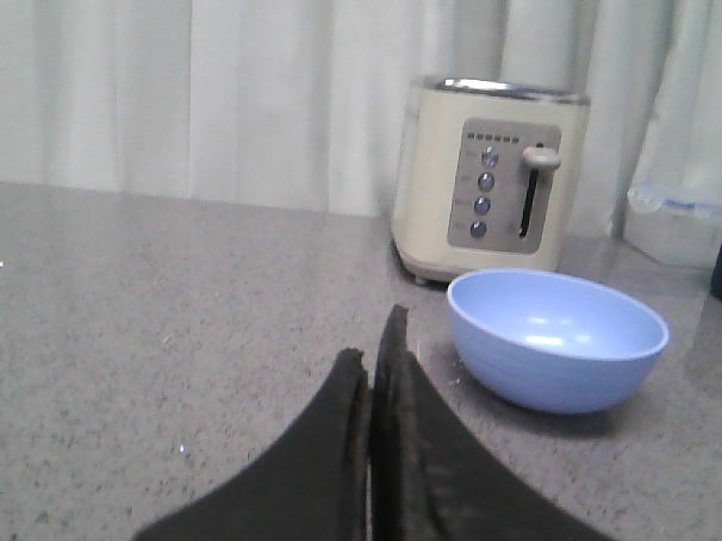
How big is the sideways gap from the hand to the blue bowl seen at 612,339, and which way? 15.7 cm to the right.
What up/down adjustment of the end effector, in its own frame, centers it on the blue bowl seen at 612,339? 11.3 cm down.
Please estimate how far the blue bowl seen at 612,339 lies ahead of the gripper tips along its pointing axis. ~24.8 cm.
